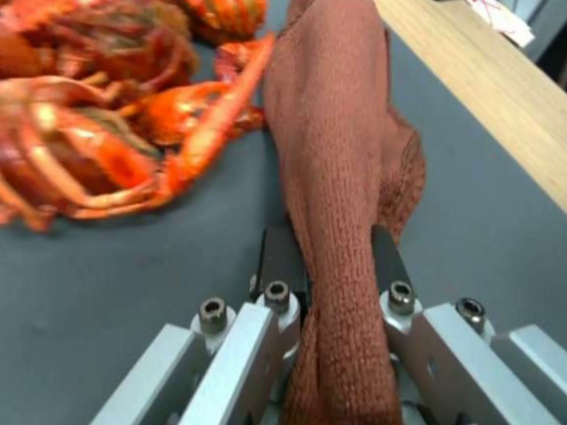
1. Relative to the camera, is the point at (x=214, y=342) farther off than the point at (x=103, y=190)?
no
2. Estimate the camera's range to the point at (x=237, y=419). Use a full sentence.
Seen from the camera, the point at (x=237, y=419) lies at a depth of 0.063 m.
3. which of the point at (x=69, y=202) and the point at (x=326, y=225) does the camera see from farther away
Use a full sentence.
Seen from the camera, of the point at (x=69, y=202) and the point at (x=326, y=225) the further one is the point at (x=69, y=202).
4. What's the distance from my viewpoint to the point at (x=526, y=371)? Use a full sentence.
The image puts the point at (x=526, y=371) at a depth of 0.067 m.
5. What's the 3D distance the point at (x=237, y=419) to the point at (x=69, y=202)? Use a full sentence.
The estimated distance from the point at (x=69, y=202) to the point at (x=237, y=419) is 0.105 m.
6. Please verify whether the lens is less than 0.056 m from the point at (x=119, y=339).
no
